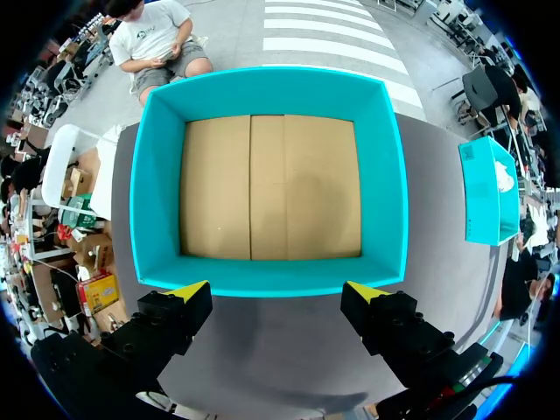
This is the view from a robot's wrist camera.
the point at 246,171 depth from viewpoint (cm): 33.1
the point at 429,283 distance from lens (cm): 34.4
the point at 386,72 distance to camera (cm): 108.1
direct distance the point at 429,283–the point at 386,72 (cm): 174.5
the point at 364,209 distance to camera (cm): 32.1
